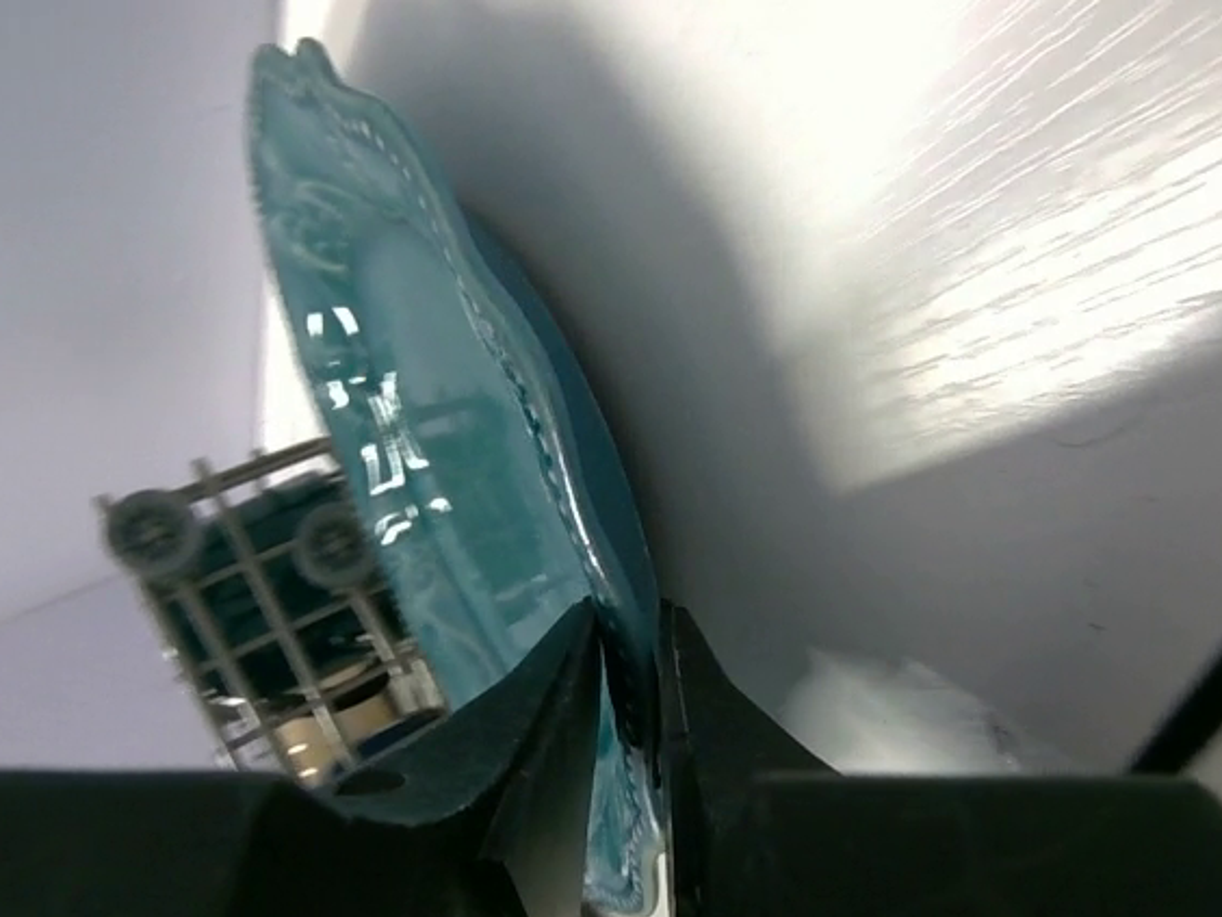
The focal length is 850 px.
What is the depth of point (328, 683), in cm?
32.0
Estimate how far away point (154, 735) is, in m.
0.857
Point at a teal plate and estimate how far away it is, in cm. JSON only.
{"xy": [419, 330], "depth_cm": 20.6}
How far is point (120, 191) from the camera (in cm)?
26.6
